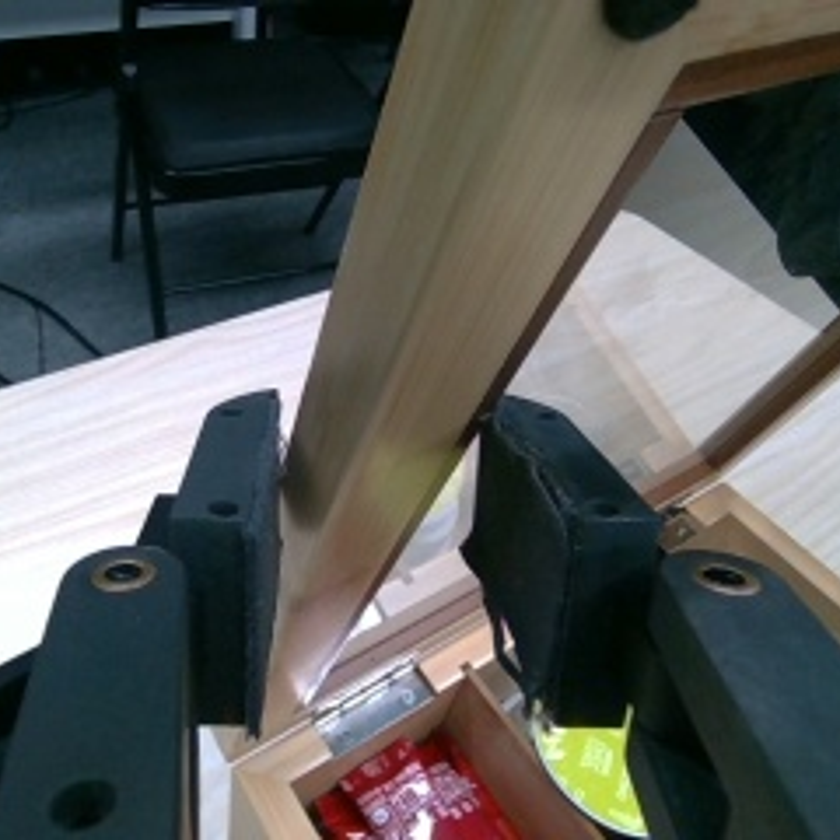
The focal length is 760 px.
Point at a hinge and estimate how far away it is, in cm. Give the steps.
Pixel: (397, 691)
Opposite edges: (322, 737), (422, 679)
Apparent span = sqrt((422 - 322)^2 + (737 - 679)^2) = 116 px
Real span ≈ 3.6 cm
Depth = focal length * real span / apparent span = 760 * 3.6 / 116 = 23.6 cm
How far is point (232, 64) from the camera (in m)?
1.28
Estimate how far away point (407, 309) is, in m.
0.08
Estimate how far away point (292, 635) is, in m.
0.14
